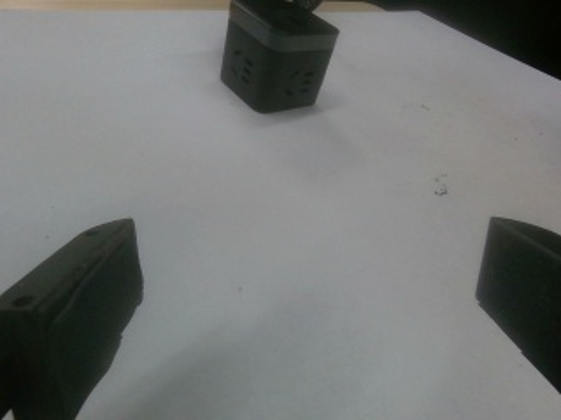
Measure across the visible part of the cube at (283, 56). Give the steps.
Physical span ≈ 7.6 cm
Endpoints: (223, 56), (330, 56)
Span in the image = 330 - 223 = 107 px
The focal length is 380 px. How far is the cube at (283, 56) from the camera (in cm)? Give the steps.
Distance from the camera = focal length · physical span / span in the image = 380 · 7.6 / 107 = 27.0 cm
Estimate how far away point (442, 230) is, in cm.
22.4
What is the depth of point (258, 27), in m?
0.239
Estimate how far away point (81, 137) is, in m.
0.206
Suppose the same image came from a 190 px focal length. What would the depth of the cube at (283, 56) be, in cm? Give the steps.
Distance from the camera = focal length · physical span / span in the image = 190 · 7.6 / 107 = 13.5 cm
